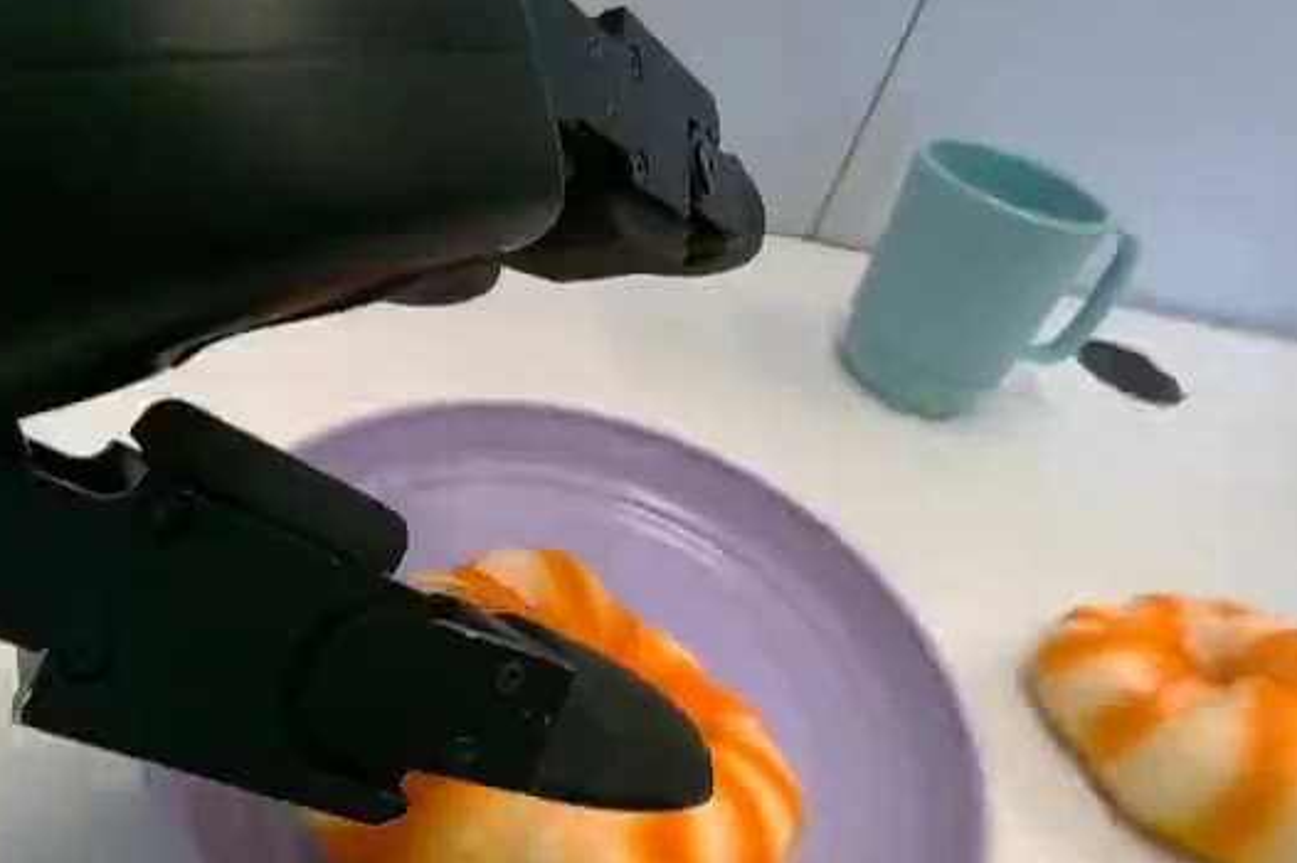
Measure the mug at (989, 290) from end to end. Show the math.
Physical size ≈ 11.4 cm
Edges: (934, 418), (1042, 167)
Apparent size = √((1042 − 934)² + (418 − 167)²) = 273 px
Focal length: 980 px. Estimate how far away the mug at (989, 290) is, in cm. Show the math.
Distance = focal length × physical size / apparent size = 980 × 11.4 / 273 = 40.9 cm
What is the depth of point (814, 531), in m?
0.296
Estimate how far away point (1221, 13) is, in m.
0.456
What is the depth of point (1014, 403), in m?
0.452
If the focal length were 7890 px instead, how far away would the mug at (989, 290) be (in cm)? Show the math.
Distance = focal length × physical size / apparent size = 7890 × 11.4 / 273 = 329.5 cm
